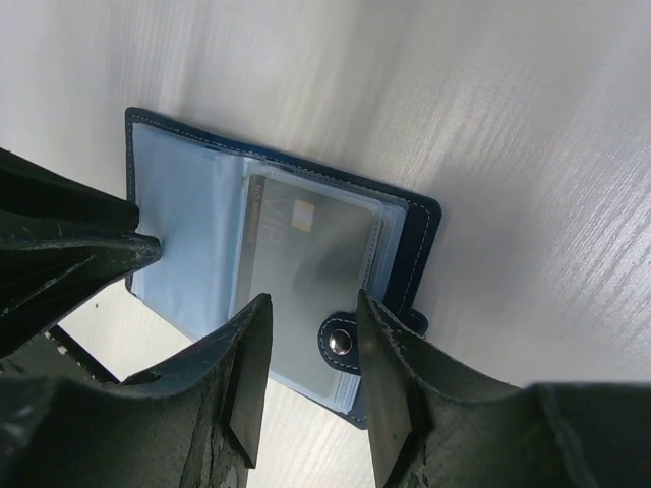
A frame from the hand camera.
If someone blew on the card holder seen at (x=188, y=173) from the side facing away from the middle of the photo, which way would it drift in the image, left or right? right
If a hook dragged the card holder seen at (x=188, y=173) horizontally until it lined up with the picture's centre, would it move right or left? right
